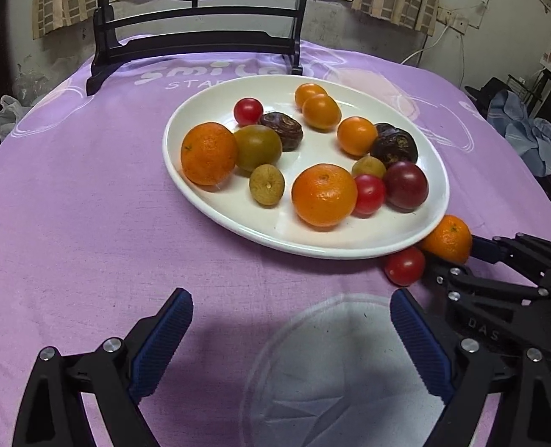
### What's the depth to the green-brown tomato at (257,147)? No need to be exact.
18 centimeters

### Depth check: which is nearer the camera, the surface at (341,361) or the dark purple tomato at (407,186)?
the surface at (341,361)

### The surface at (413,278) is how far from the camera? No need to be exact.
16 centimeters

### Which one is deeper in the image, the surface at (316,285) or the surface at (287,192)?
the surface at (287,192)

### Work out how far the surface at (162,159) is from the camera's viewpoint. No need to be exact.
22 centimeters

### Which lies at the greater depth: the surface at (288,327) or the surface at (207,412)?
the surface at (288,327)

